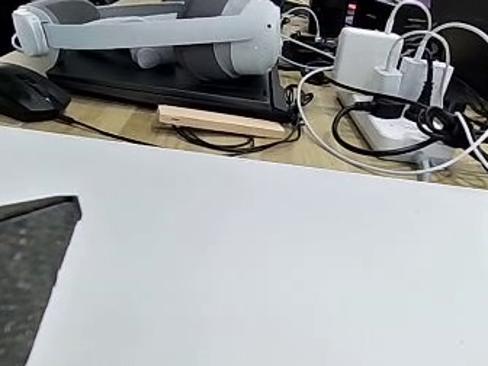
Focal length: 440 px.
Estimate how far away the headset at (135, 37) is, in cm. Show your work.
True span: about 28.6 cm
Endpoints: (23, 53), (279, 18)
Apparent span = sqrt((279 - 23)^2 + (53 - 18)^2) = 258 px
Distance from the camera = focal length * true span / apparent span = 440 * 28.6 / 258 = 48.8 cm
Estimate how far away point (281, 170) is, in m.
0.413
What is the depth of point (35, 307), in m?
0.080
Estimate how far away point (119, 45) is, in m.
0.473
